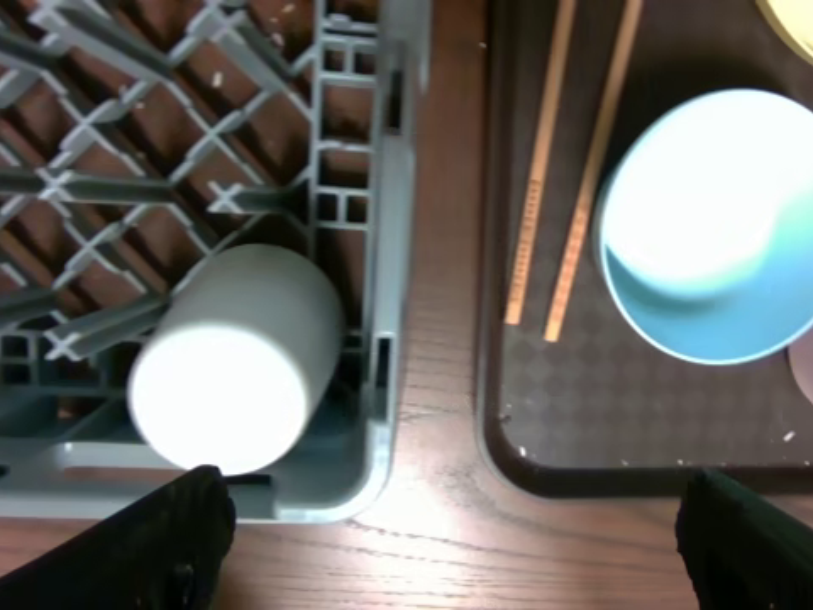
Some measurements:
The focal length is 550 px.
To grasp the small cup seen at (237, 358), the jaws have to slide left.
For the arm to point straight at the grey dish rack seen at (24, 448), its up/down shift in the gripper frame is 7 centimetres down.
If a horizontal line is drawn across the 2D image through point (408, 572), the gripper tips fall above it.
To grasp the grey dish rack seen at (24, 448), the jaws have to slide left.
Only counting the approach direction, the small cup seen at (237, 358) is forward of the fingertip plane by 8 centimetres.
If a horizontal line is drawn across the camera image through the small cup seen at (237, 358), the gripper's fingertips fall below it.
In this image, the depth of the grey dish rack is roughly 21 centimetres.
